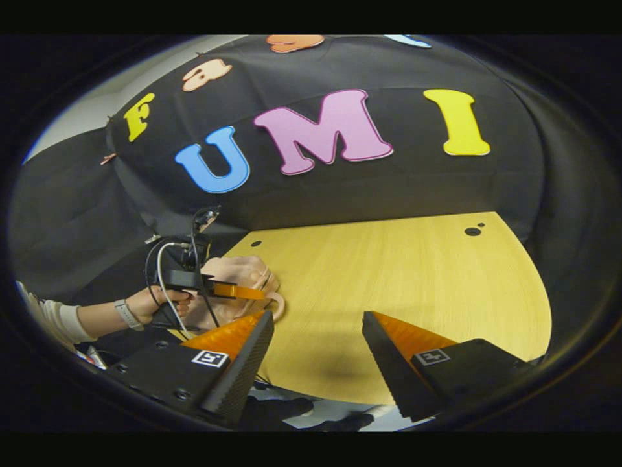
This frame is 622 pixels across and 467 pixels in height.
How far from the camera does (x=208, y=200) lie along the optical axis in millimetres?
794

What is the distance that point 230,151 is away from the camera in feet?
2.064

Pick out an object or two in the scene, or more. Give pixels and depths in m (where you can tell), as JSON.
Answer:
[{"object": "watch", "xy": [123, 314]}, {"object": "black cloth wall", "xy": [349, 188], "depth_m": 0.661}, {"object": "table", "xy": [401, 279], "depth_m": 0.464}]

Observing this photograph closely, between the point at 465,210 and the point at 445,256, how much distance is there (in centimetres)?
29.1

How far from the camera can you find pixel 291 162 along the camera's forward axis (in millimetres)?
631

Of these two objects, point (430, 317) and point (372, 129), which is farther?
point (372, 129)

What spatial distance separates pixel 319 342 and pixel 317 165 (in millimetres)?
587

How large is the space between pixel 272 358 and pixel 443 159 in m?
0.802

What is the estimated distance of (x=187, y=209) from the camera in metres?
0.775

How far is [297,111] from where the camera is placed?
484 millimetres

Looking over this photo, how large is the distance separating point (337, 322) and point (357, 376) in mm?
165

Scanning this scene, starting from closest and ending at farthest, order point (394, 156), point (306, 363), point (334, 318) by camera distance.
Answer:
point (306, 363) < point (334, 318) < point (394, 156)

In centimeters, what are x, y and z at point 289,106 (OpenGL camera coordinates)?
(-6.6, 45.6, -47.2)

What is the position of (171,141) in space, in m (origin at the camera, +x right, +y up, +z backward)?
(-0.598, 0.477, -0.559)

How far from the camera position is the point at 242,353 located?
3.18 inches

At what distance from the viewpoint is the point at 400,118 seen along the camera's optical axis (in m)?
0.421

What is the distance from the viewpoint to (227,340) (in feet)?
0.304

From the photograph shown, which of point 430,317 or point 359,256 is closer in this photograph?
point 430,317
